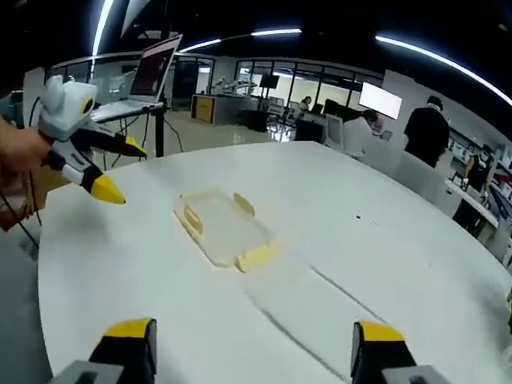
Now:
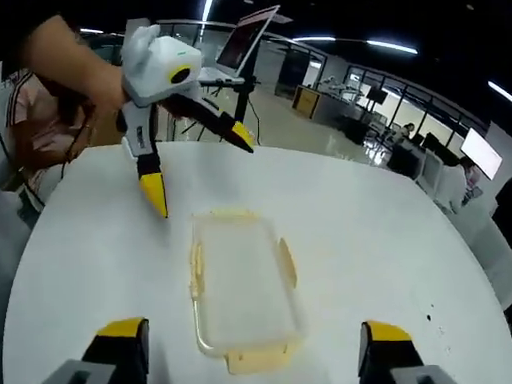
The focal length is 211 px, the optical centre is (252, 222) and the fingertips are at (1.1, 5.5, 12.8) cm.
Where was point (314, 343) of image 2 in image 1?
[284, 241]
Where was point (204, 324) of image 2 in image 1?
[208, 252]
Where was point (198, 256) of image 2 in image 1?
[189, 212]
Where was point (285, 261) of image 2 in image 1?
[242, 206]
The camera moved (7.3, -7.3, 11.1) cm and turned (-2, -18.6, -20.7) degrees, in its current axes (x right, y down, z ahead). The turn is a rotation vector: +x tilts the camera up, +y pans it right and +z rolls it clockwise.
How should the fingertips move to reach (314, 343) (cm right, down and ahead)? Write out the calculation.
Same point in image 1: (284, 241)
Lens distortion: too large to triangulate
Depth by eye ~ 18.6 cm
Right of the camera ~ 6.5 cm
Down from the camera ~ 12.5 cm
Offset = (right, down, depth) - fingertips = (6.5, 12.5, 18.6) - (1.1, 5.5, 12.8) = (5.4, 7.0, 5.8) cm
Between the fingers? no
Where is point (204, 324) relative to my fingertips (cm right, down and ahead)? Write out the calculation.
Same point in image 1: (208, 252)
Lens distortion: too large to triangulate
Depth by eye ~ 18.0 cm
Right of the camera ~ -4.5 cm
Down from the camera ~ 9.7 cm
Offset = (right, down, depth) - fingertips = (-4.5, 9.7, 18.0) - (1.1, 5.5, 12.8) = (-5.6, 4.2, 5.2) cm
Between the fingers? no
